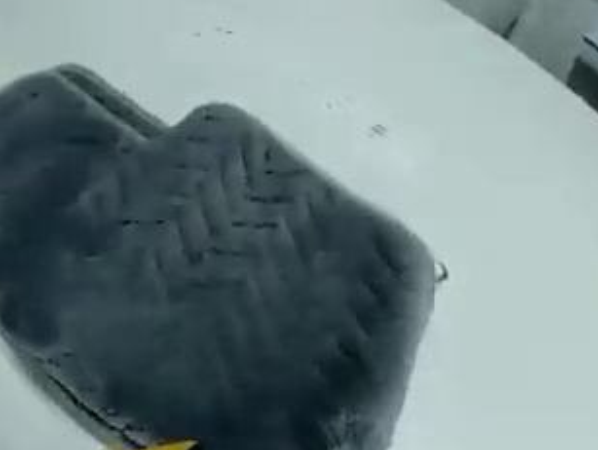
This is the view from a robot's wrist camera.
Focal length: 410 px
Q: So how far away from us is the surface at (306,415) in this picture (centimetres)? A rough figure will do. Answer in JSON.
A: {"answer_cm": 16}
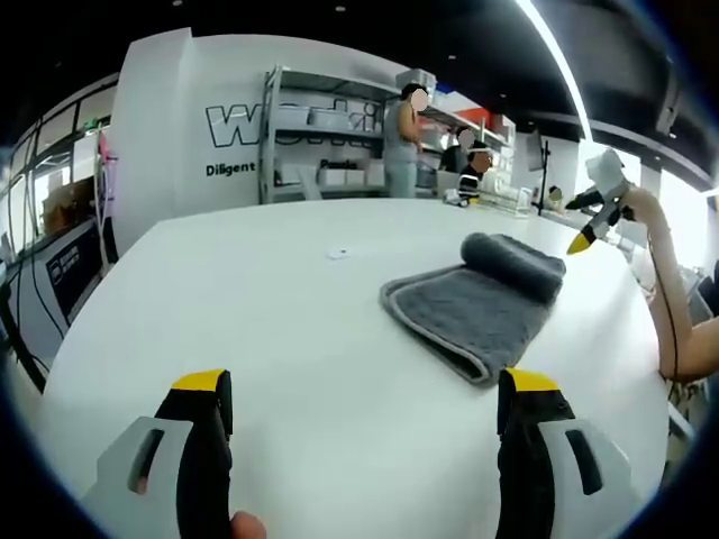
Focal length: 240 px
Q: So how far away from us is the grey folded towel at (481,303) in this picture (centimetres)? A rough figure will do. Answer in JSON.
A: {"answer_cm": 26}
